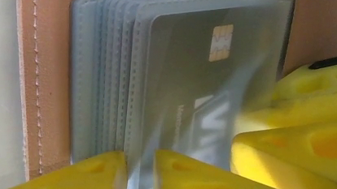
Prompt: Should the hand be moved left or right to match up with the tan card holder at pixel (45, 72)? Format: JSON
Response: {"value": "left"}

